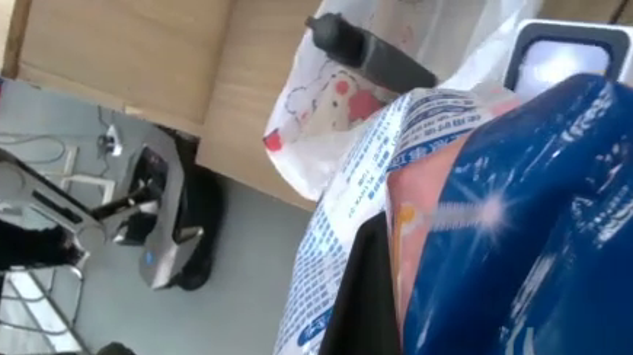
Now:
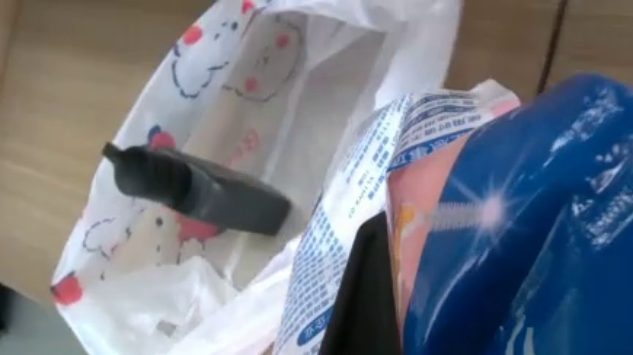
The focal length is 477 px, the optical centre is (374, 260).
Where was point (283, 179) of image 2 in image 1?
[430, 62]
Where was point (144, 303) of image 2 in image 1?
[323, 157]
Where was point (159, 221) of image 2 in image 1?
[335, 104]
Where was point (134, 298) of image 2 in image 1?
[316, 153]
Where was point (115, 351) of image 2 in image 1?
[304, 181]
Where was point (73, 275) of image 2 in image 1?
[277, 132]
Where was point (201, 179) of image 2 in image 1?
[370, 43]
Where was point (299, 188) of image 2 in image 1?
[442, 60]
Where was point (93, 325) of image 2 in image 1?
[289, 162]
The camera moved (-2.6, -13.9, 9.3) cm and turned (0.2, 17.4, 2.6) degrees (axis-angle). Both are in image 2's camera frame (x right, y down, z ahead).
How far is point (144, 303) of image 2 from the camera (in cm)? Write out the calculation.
Same point in image 1: (323, 157)
Lens distortion: small
With the camera's turn undone = (323, 157) rotated by (-0.2, -17.4, -2.6) degrees = (162, 156)
Disparity in y = 156 − 303 = -147 px
Pixels from centre = 156 − 260 = -104 px
Depth = (focal length × move down − pixels from centre × move ahead) / disparity = (477 × (-13.9) − (-104) × 9.3) / (-147) = (-6630.3 − (-967.2)) / (-147) = -5663.1 / (-147) = 38.5 cm
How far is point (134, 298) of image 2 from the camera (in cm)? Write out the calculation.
Same point in image 1: (316, 153)
Lens distortion: small
With the camera's turn undone = (316, 153) rotated by (-0.2, -17.4, -2.6) degrees = (153, 152)
Disparity in y = 152 − 298 = -146 px
Pixels from centre = 152 − 260 = -108 px
Depth = (focal length × move down − pixels from centre × move ahead) / disparity = (477 × (-13.9) − (-108) × 9.3) / (-146) = (-6630.3 − (-1004.4)) / (-146) = -5625.9 / (-146) = 38.5 cm
